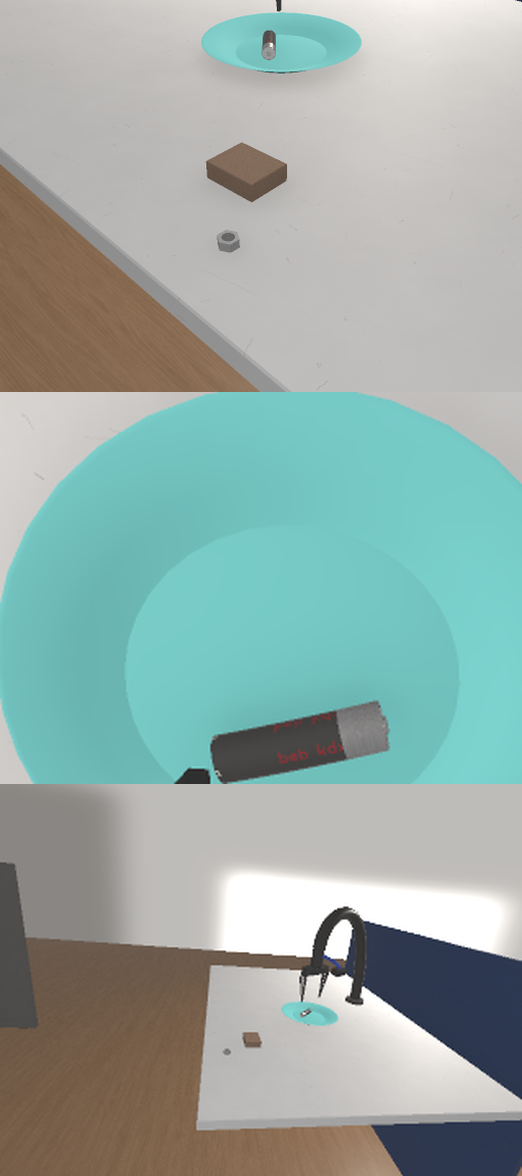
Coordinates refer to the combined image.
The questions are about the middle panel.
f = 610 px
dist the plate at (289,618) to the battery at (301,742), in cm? 4.9 cm.
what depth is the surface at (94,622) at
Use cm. 24.1 cm.
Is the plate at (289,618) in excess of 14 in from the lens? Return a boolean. False
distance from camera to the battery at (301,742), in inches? 9.1 in.
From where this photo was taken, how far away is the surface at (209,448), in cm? 20.9 cm.
